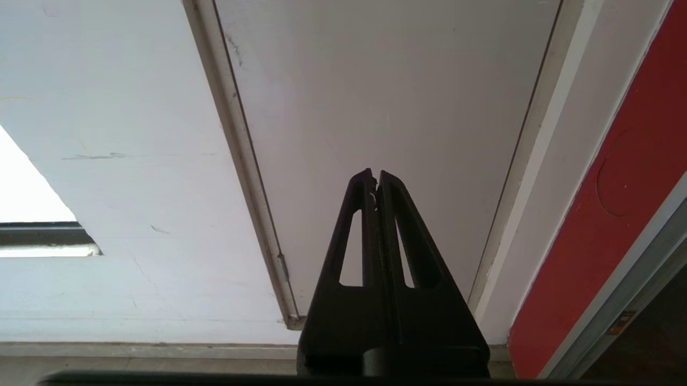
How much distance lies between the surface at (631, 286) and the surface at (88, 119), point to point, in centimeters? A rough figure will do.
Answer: 96 cm.
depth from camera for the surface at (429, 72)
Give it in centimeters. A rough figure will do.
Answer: 56 cm.
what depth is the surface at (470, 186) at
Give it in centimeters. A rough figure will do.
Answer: 71 cm.
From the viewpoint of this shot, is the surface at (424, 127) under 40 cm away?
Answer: Nope.
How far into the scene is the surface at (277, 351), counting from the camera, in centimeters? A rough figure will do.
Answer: 112 cm.
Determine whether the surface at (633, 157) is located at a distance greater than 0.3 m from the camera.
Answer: Yep.
